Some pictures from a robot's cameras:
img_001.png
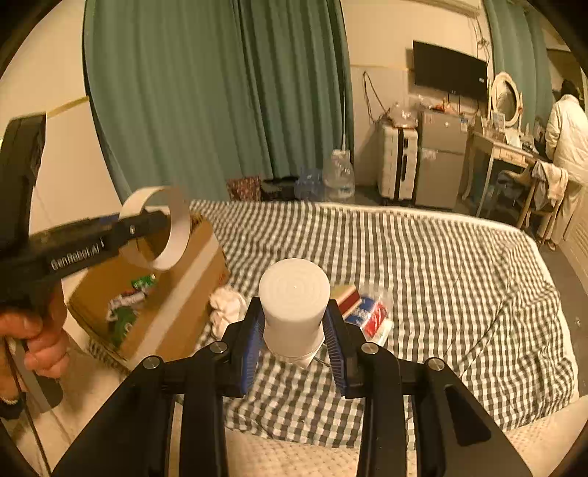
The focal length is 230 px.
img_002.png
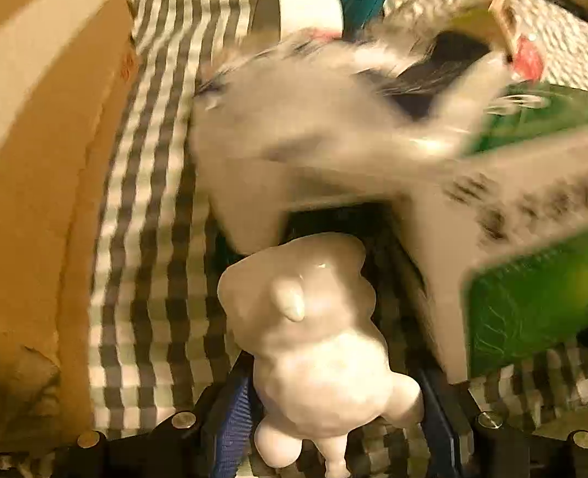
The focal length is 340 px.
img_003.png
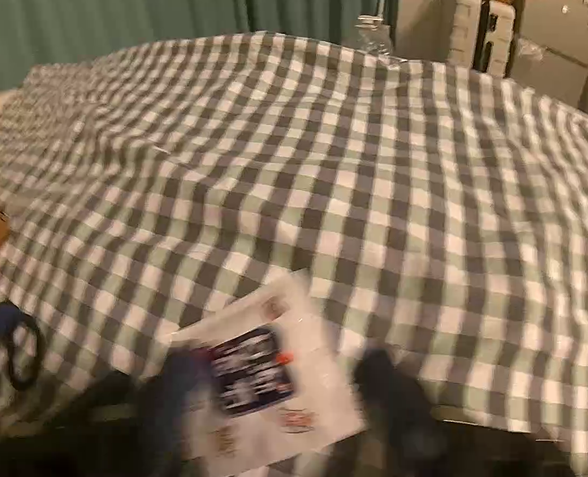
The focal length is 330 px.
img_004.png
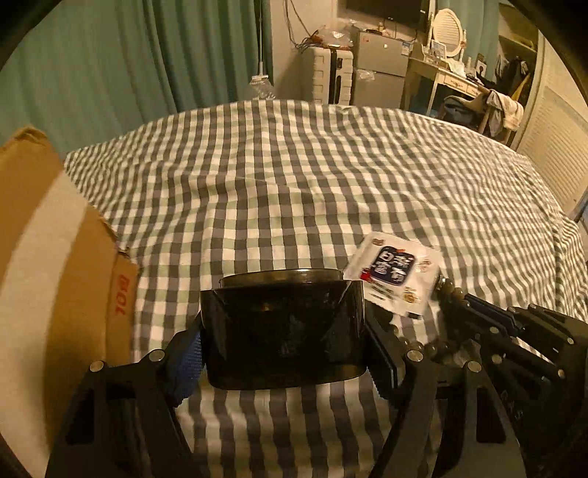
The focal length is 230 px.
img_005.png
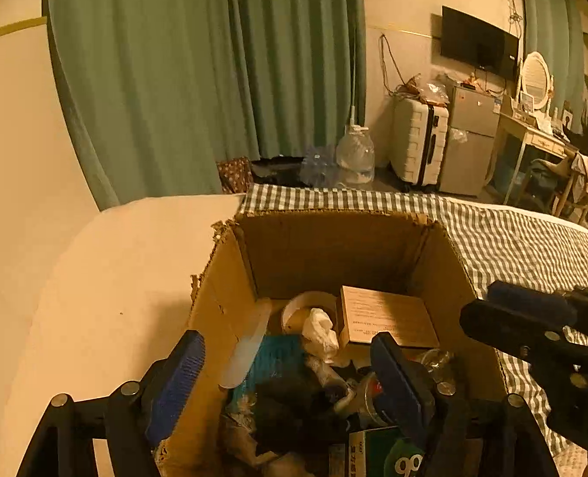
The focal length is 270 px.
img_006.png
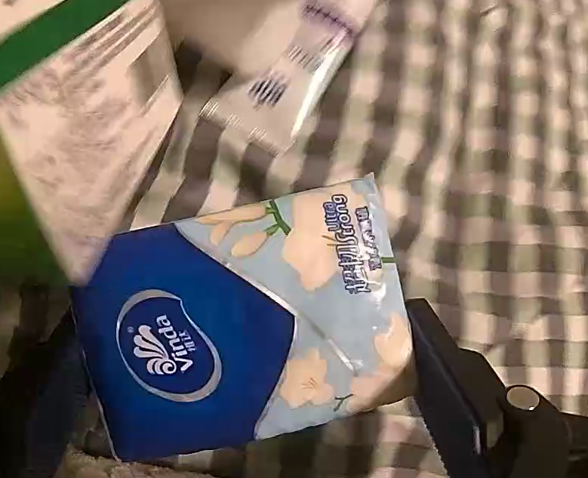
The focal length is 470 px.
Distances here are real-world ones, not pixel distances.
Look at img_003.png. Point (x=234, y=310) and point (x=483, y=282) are 100 millimeters apart.
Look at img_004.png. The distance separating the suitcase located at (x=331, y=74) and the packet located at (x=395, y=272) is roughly 1476 millimeters.
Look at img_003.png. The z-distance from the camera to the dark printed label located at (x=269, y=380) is 106 millimeters.
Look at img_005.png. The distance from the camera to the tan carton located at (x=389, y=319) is 244 millimeters.
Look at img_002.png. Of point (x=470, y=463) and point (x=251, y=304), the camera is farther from point (x=251, y=304).
